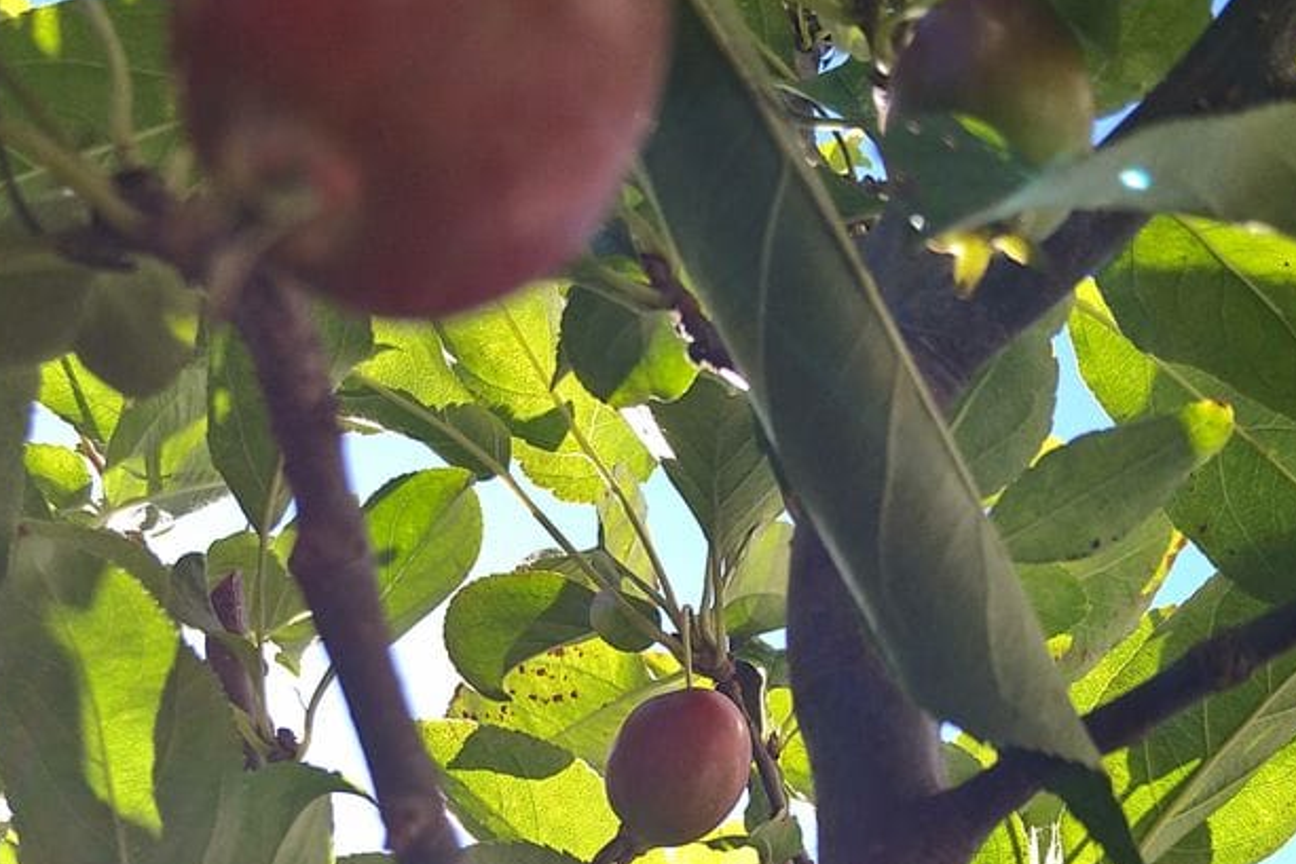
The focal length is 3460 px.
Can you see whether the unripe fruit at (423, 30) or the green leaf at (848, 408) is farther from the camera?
The green leaf, by depth.
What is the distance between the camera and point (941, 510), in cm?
Looks like 30.2 cm.
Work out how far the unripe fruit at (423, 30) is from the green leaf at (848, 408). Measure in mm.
Somewhere around 92 mm.
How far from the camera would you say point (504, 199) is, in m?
Looks like 0.224 m.
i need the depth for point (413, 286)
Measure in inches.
Roughly 8.9 in from the viewpoint.
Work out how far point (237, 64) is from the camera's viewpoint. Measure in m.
Roughly 0.223 m from the viewpoint.
